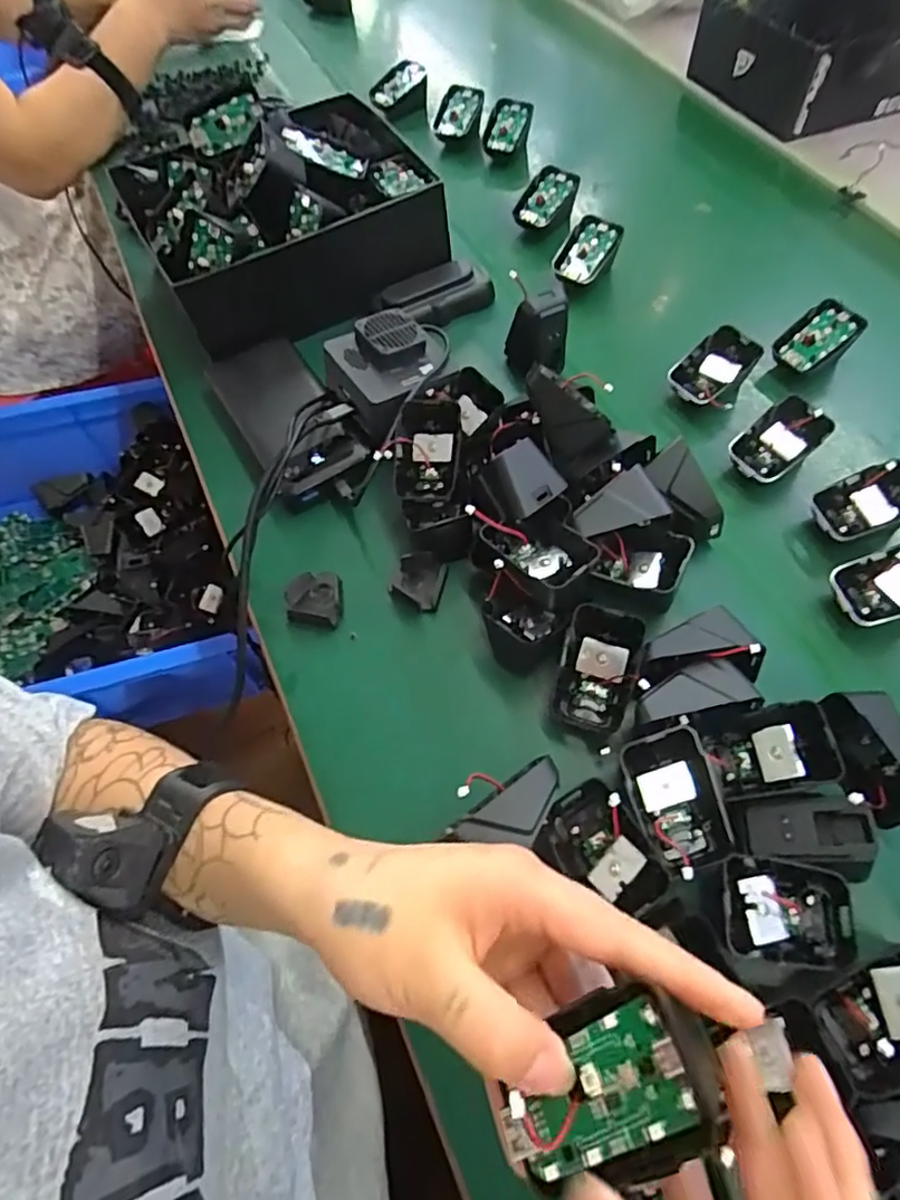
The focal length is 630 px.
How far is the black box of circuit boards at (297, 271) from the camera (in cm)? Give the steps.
Endpoints: (198, 342), (441, 181)
True span ≈ 24.6 cm
Span in the image = √((441 − 198)² + (342 − 181)²) = 291 px
Depth = focal length × true span ÷ span in the image = 630 × 24.6 ÷ 291 = 53.3 cm
